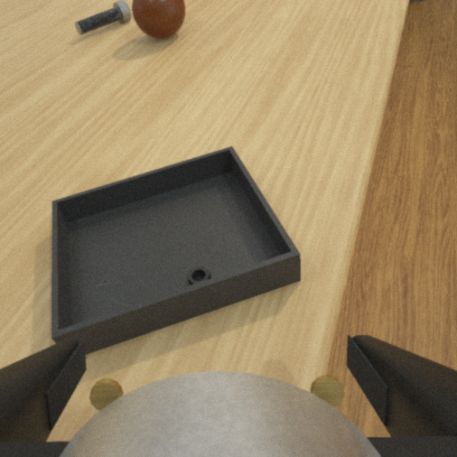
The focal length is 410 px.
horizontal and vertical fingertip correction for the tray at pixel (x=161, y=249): left 1.1 inches and up 0.3 inches
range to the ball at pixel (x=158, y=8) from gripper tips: 14.9 inches
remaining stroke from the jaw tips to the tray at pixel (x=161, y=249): 3.8 inches
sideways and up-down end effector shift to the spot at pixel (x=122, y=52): left 3.8 inches and up 6.3 inches
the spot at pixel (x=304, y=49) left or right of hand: right
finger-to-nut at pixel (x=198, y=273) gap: 3.0 inches
